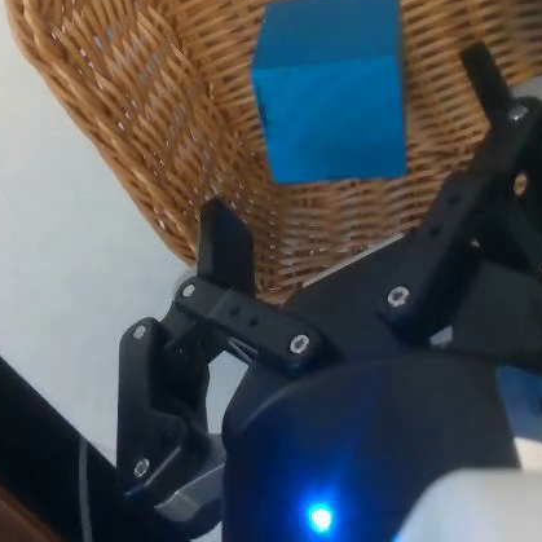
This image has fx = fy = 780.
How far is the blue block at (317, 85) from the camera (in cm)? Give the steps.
Actual size ~ 4.9 cm
Edges: (255, 89), (402, 80)
Size in the image = sqrt((402 - 255)**2 + (89 - 80)**2) = 147 px
Depth = focal length * actual size / size in the image = 780 * 4.9 / 147 = 26.0 cm
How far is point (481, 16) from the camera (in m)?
0.293
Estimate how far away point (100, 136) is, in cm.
30.2
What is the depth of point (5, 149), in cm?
40.4
